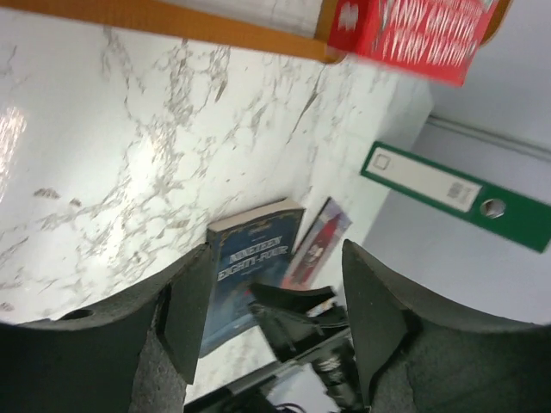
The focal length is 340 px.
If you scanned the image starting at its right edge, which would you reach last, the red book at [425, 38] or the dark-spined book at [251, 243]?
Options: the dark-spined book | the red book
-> the dark-spined book
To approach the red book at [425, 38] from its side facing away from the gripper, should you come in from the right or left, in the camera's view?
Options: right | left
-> right
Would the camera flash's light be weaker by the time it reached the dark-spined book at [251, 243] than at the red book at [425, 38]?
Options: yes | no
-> yes
